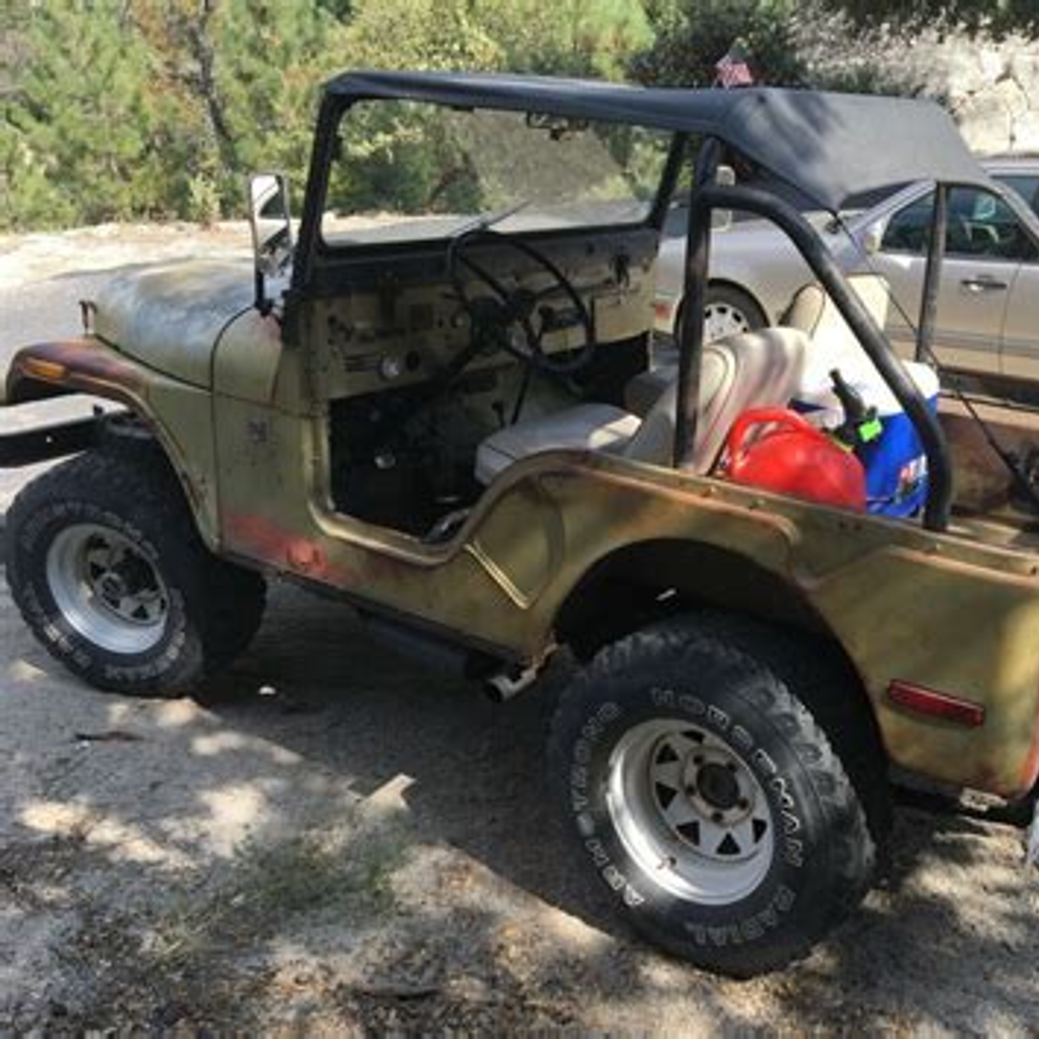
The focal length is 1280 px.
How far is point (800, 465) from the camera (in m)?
3.00
